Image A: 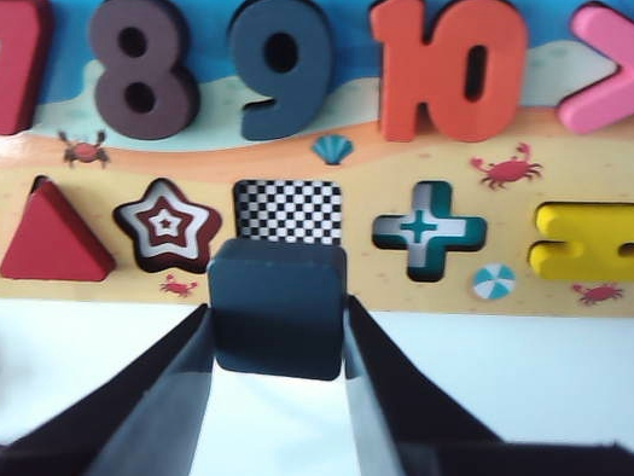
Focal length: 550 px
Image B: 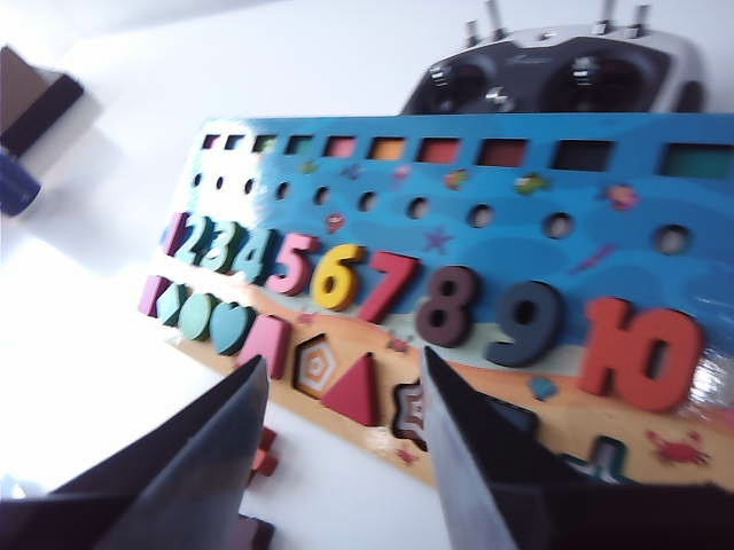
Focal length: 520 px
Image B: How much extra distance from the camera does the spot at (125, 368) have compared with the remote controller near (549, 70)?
10.8 cm

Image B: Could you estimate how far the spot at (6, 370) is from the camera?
46.9 cm

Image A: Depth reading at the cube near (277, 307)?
12.2 cm

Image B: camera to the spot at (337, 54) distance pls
51.5 cm

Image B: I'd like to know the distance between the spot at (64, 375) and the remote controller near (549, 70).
42.0 cm

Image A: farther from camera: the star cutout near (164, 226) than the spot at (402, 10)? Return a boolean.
true

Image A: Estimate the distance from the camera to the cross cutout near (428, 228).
17.6 cm

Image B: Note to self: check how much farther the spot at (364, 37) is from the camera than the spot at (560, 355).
29.5 cm

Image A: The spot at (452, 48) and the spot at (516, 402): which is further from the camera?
the spot at (516, 402)

